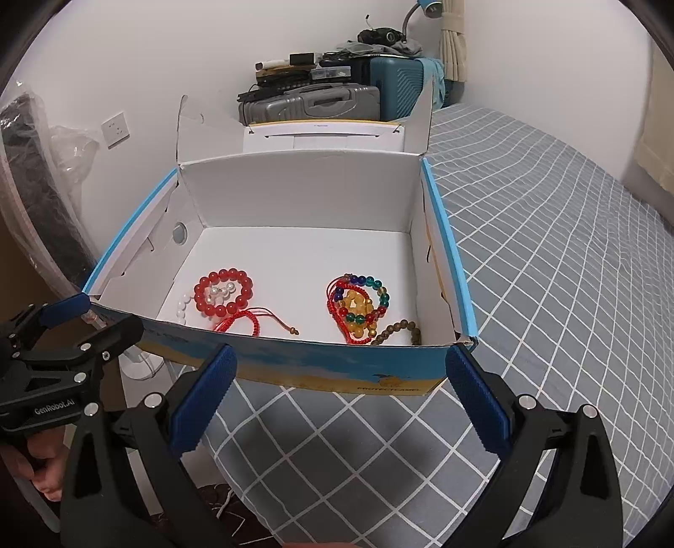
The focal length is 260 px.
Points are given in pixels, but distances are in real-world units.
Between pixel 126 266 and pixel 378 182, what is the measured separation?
32.0cm

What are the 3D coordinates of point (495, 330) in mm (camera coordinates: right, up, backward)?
(171, -63, -254)

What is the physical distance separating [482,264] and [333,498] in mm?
330

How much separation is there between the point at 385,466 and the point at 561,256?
0.444 meters

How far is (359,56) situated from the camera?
0.701 m

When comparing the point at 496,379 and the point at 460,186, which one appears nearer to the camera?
the point at 496,379

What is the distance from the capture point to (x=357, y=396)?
21.7 cm

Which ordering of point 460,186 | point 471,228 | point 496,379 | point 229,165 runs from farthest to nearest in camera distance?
point 460,186 > point 471,228 > point 229,165 > point 496,379

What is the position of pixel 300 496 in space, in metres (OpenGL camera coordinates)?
(-0.036, -0.185, -0.156)

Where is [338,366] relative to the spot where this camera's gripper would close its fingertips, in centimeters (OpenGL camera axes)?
(-0.5, -2.4, -3.3)

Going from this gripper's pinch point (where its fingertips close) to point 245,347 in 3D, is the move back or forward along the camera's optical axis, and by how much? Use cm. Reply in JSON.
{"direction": "forward", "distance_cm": 2.4}

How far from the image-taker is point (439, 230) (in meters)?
0.196

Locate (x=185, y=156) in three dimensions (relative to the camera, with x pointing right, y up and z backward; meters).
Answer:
(-0.238, 0.177, -0.305)

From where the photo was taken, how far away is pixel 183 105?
273mm

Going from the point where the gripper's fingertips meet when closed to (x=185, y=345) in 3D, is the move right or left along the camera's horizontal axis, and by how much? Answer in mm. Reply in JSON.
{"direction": "left", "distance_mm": 129}

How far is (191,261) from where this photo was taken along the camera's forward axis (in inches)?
13.18

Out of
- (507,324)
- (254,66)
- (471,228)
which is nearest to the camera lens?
(507,324)

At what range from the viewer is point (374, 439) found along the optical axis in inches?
7.41

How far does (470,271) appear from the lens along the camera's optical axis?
0.315 metres

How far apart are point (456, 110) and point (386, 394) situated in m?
1.096

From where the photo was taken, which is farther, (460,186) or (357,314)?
(460,186)

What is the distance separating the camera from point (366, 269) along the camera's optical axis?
0.316 meters

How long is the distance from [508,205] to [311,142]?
43.0 centimetres

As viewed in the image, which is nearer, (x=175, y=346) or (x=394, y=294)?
(x=175, y=346)

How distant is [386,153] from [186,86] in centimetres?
78.4

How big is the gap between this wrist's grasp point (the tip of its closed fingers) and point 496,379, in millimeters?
76

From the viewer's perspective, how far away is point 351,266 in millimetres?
319
